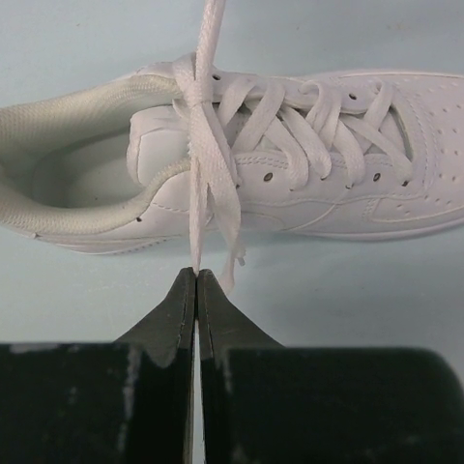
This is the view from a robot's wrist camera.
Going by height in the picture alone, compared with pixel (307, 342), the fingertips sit higher.
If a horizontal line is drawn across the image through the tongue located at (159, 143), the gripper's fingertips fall below it.
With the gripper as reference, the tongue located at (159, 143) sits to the left.
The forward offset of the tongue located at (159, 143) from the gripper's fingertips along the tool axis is 4 centimeters.
